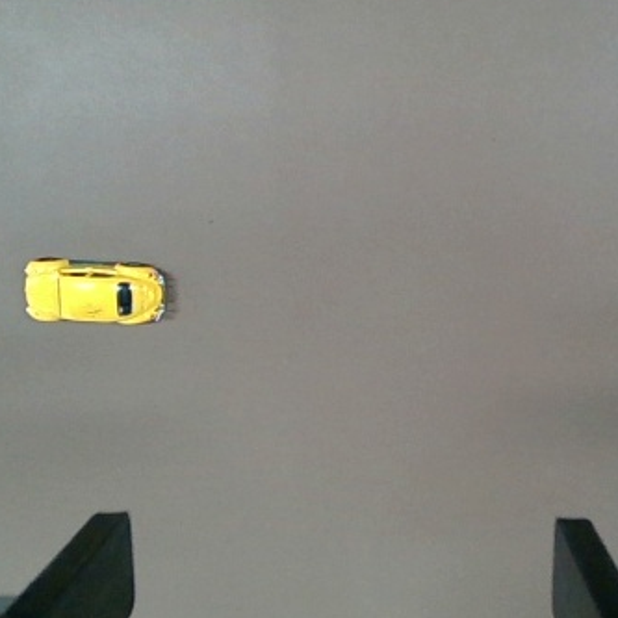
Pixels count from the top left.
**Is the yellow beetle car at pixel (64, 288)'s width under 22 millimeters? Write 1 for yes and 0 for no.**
0

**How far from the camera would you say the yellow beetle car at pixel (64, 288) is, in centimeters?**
Depth: 53.6 centimeters.

